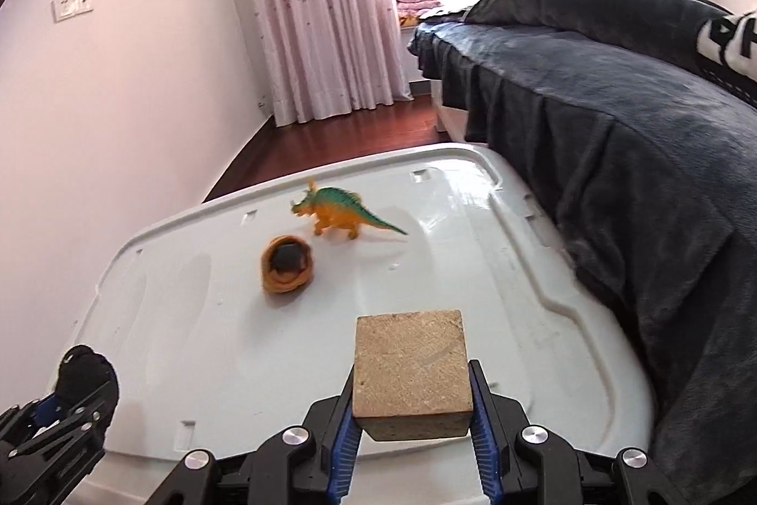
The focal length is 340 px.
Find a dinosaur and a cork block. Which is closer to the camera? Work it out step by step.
Dinosaur: pixel (336, 206), depth ~ 30.7 cm
Cork block: pixel (412, 391), depth ~ 9.3 cm
Comparison: 9.3 < 30.7
Closer: cork block
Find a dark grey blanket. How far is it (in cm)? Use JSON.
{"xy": [694, 213], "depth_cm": 13.5}
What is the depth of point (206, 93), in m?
1.058
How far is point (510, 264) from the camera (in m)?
0.281
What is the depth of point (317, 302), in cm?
27.9
